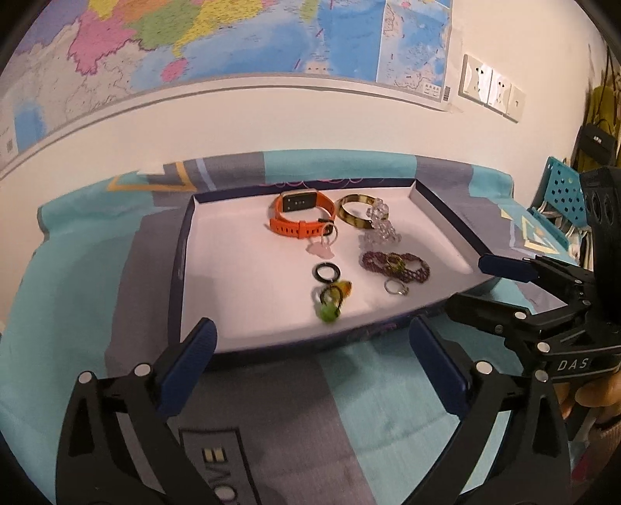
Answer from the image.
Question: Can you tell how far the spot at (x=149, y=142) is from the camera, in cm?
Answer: approximately 24.6 centimetres

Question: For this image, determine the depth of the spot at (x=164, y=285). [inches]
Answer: approximately 7.1 inches

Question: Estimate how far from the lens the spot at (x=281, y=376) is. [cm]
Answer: approximately 14.0 centimetres

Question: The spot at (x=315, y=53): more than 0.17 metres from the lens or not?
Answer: yes

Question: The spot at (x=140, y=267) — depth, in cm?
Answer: approximately 19.0 centimetres

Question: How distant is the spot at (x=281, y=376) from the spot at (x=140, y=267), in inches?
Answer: approximately 6.7 inches

